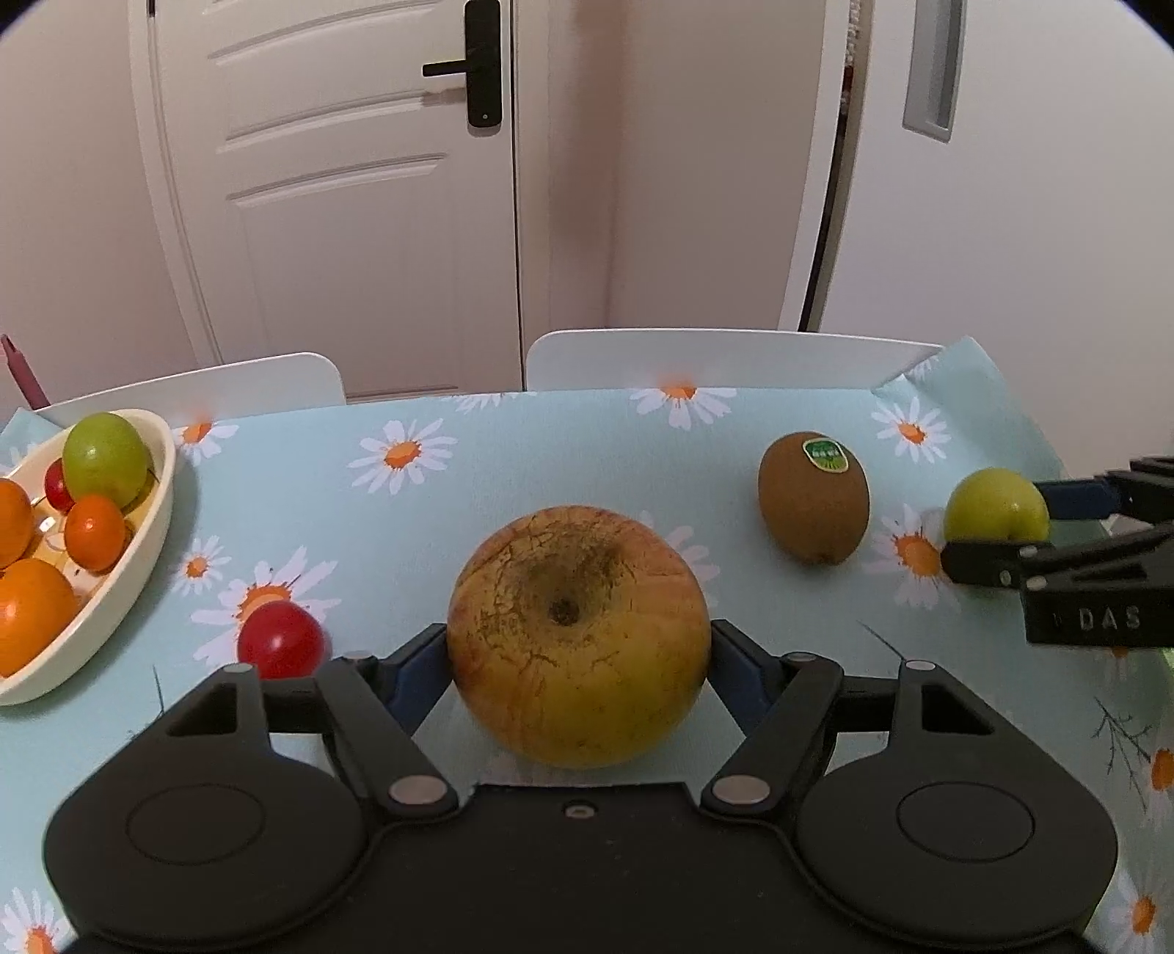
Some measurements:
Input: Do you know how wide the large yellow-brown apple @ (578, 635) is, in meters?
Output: 0.063 meters
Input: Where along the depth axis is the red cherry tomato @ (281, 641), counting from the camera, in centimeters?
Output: 15.7 centimeters
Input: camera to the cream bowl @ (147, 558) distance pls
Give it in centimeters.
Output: 17.9 centimeters
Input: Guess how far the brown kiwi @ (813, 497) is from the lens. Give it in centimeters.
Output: 19.9 centimeters
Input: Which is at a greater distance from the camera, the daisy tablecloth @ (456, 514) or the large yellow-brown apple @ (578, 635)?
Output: The daisy tablecloth
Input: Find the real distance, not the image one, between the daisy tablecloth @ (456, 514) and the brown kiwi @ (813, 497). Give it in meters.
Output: 0.147 meters
